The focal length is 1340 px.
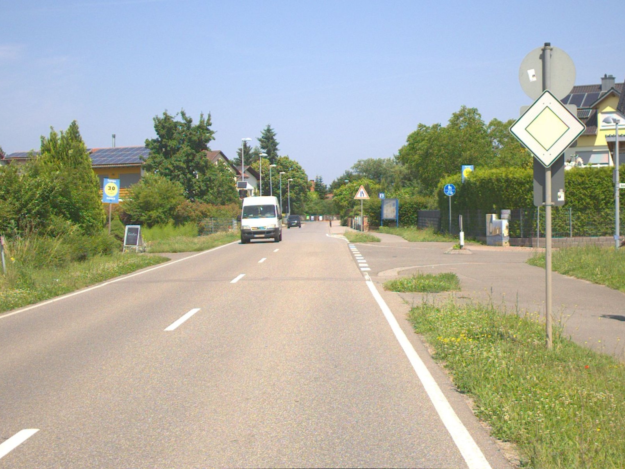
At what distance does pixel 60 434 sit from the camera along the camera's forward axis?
30.5ft

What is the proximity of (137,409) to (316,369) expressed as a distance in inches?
118

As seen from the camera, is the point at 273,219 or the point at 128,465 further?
the point at 273,219

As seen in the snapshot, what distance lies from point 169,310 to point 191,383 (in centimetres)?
931

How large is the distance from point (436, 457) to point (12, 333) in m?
10.8

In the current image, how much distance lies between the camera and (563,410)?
9677mm

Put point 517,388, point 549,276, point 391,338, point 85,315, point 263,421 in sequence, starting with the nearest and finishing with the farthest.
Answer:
point 263,421, point 517,388, point 391,338, point 85,315, point 549,276

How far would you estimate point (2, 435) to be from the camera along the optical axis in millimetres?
9450

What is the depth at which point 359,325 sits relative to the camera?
18.5m

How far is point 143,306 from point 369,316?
14.5 ft

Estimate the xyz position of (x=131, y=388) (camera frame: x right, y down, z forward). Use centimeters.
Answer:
(-159, 134, 1178)

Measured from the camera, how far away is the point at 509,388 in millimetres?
11137

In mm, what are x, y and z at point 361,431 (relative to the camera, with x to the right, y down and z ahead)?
(351, 1389, 9507)

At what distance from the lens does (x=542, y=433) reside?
8503 mm

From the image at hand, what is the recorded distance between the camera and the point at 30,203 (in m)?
36.4

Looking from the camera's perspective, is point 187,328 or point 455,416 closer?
point 455,416

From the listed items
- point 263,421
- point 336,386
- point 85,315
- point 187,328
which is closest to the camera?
point 263,421

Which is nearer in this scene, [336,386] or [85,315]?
[336,386]

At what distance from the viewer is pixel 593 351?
593 inches

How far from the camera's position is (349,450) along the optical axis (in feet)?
28.8

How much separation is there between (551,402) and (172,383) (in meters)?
3.69

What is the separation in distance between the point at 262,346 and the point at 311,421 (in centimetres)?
556

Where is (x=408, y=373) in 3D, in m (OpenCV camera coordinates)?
(0.93, 1.32, 12.89)
